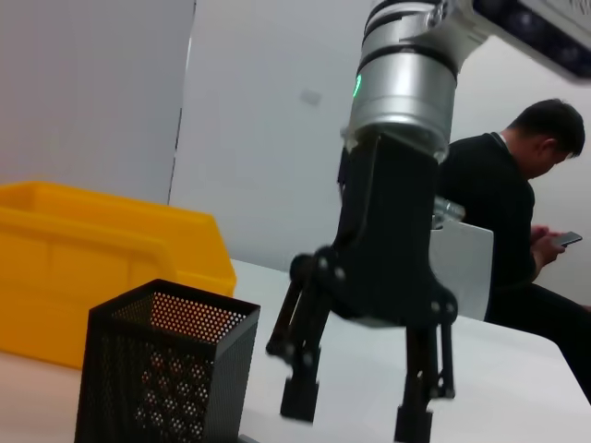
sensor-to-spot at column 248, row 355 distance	334 mm
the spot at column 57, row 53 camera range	601 mm
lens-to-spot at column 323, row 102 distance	861 mm
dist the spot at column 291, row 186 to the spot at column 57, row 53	399 mm
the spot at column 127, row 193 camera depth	793 mm
